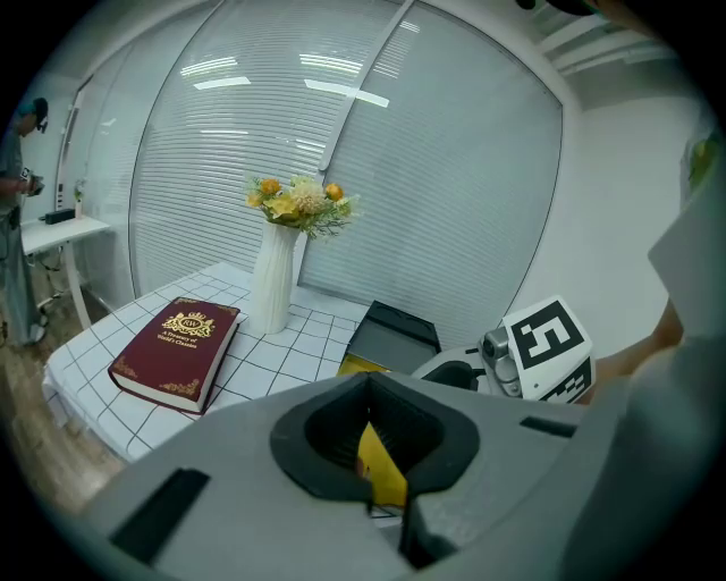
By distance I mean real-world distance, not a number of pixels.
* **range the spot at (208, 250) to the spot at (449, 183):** 1027 millimeters
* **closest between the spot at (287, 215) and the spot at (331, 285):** the spot at (287, 215)
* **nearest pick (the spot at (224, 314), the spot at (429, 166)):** the spot at (224, 314)
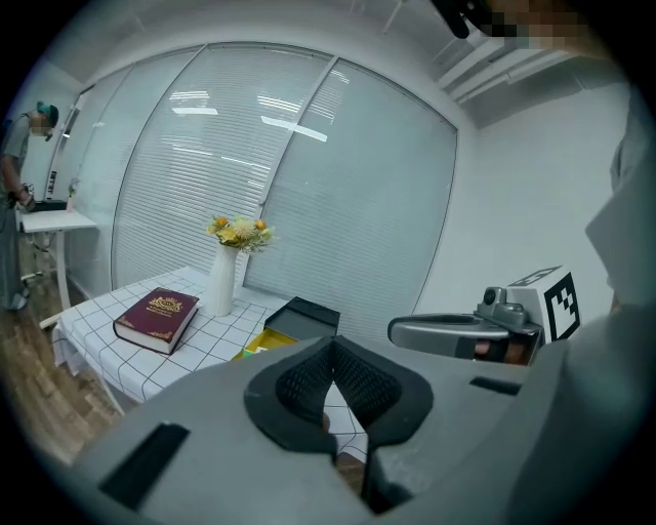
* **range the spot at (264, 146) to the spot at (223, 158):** 231 millimeters
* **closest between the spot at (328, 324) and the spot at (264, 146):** the spot at (328, 324)
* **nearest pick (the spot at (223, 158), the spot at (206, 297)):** the spot at (206, 297)
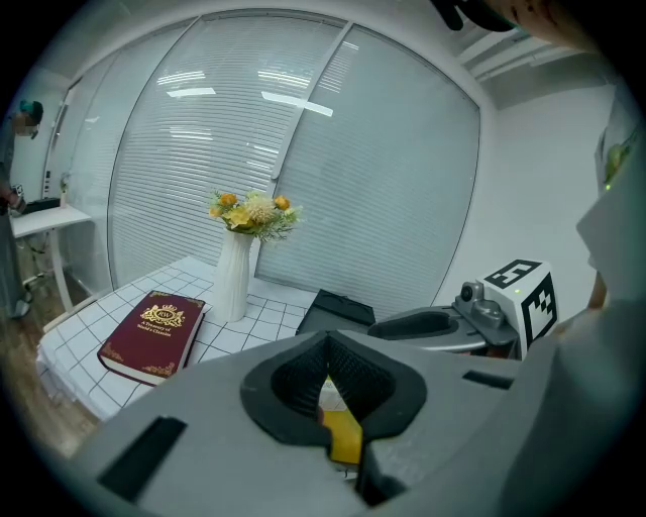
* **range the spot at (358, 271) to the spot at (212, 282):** 633 millimeters
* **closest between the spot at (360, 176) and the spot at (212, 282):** the spot at (212, 282)
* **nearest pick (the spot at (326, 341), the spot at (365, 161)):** the spot at (326, 341)
